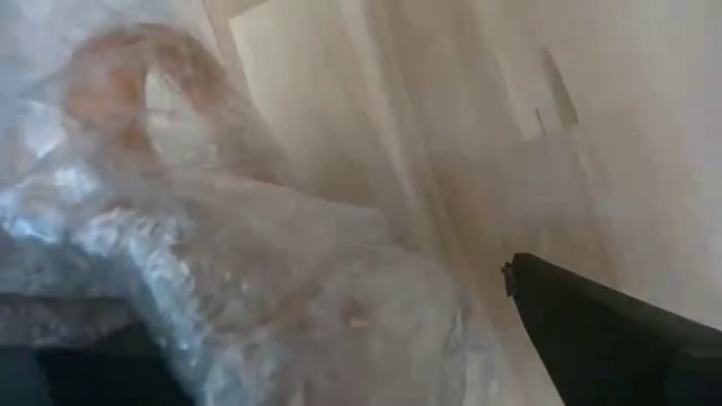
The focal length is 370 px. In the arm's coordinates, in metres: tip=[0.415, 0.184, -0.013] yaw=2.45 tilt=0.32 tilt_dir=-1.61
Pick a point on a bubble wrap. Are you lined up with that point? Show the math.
Bubble wrap: pixel (260, 259)
Going straight down, the gripper lands at: (398, 262)
Offset right in the image ≈ -0.035 m
Offset up in the image ≈ 0.005 m
Image right, in the arm's axes = (cos(yaw), sin(yaw)) = (cos(2.45), sin(2.45)) = (-0.770, 0.638)
Image up, in the arm's axes = (-sin(yaw), cos(yaw)) = (-0.638, -0.770)
Move = offset right × image right + offset up × image up = -0.035 × (-0.770, 0.638) + 0.005 × (-0.638, -0.770) = (0.024, -0.026) m
Goal = tip + move = (0.415, 0.184) + (0.024, -0.026) = (0.439, 0.158) m
Length of the move = √(0.024² + (-0.026)²) = 0.035 m
Lined up (within 0.02 m)? 0.035 ≥ 0.02, so no
